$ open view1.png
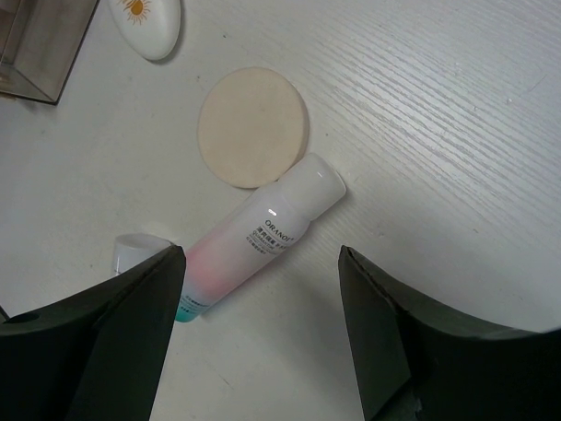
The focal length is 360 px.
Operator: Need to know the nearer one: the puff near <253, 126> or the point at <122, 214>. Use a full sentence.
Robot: Between the puff near <253, 126> and the point at <122, 214>, the lens is nearest to the puff near <253, 126>.
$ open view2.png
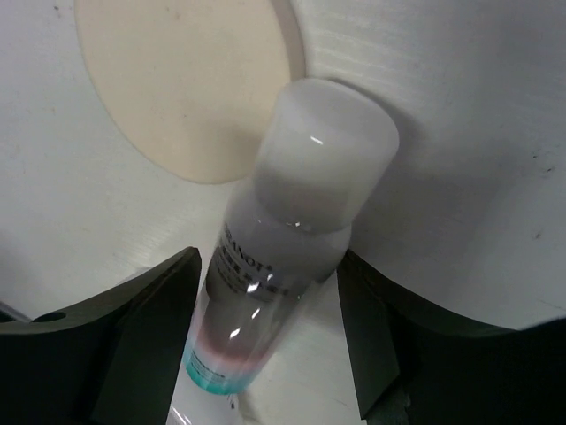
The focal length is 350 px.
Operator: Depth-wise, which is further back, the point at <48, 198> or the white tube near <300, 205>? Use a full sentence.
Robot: Seen from the camera, of the point at <48, 198> and the white tube near <300, 205> the further one is the point at <48, 198>.
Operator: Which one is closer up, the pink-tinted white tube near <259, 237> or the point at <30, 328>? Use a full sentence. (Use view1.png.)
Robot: Measured from the camera, the closer of the pink-tinted white tube near <259, 237> and the point at <30, 328> is the point at <30, 328>.
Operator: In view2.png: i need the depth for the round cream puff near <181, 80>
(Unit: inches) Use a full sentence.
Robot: The image puts the round cream puff near <181, 80> at a depth of 4.7 inches.
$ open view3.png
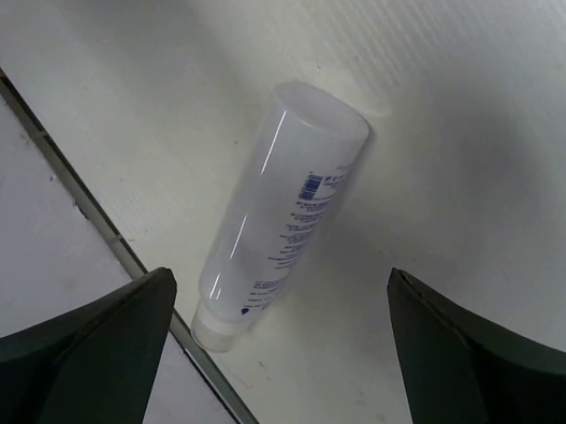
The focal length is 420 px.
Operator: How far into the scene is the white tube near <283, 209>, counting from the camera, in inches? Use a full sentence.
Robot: The image puts the white tube near <283, 209> at a depth of 7.5 inches.
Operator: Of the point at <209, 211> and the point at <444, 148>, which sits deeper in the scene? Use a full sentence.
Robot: Ranking the point at <209, 211> and the point at <444, 148> by depth, the farther comes out as the point at <209, 211>.
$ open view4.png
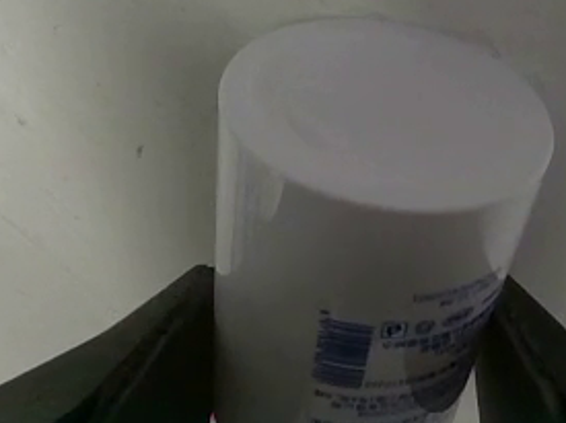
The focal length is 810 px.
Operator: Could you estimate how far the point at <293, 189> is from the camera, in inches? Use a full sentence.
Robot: The scene depth at the point at <293, 189> is 3.9 inches.
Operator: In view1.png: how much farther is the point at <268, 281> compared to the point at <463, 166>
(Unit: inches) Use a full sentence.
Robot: Behind the point at <463, 166>, at a greater camera distance, sits the point at <268, 281>, by 2.1 inches.
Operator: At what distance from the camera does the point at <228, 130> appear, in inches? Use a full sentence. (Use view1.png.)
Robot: The range from the camera to the point at <228, 130> is 10.6 inches.
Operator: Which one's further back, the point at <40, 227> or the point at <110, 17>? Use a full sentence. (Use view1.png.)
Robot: Comparing the point at <110, 17> and the point at <40, 227>, the more distant object is the point at <40, 227>.
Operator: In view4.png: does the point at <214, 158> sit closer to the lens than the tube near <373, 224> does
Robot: no
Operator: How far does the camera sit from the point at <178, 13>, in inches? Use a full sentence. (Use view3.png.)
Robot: As far as I can tell, the point at <178, 13> is 8.7 inches from the camera.
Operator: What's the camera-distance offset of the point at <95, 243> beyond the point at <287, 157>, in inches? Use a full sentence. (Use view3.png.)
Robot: The point at <95, 243> sits deeper in the scene than the point at <287, 157>, by 5.8 inches.
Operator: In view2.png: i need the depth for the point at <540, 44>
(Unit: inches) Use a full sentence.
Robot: The distance from the camera to the point at <540, 44> is 3.4 inches.
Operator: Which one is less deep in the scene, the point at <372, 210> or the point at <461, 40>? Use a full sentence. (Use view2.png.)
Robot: Between the point at <372, 210> and the point at <461, 40>, the lens is nearest to the point at <461, 40>.
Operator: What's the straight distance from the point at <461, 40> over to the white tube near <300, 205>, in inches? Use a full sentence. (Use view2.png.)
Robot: The distance of the point at <461, 40> from the white tube near <300, 205> is about 2.4 inches.
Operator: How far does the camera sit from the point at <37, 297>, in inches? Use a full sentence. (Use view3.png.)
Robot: The point at <37, 297> appears at a camera distance of 16.1 inches.
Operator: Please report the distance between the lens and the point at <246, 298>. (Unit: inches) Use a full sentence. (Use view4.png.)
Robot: The depth of the point at <246, 298> is 4.6 inches.
